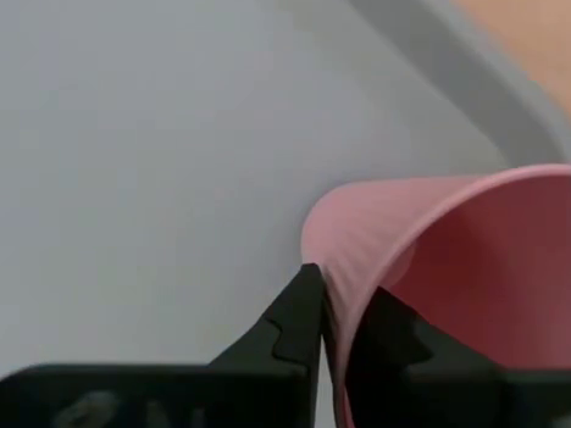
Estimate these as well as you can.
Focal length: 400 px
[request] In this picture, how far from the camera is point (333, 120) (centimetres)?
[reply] 18.6
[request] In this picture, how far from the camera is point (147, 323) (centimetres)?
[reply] 19.2
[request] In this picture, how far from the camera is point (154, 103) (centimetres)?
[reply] 18.2
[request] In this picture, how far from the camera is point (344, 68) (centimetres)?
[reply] 18.4
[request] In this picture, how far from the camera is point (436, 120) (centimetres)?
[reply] 18.7
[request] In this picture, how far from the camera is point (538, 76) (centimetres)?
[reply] 18.8
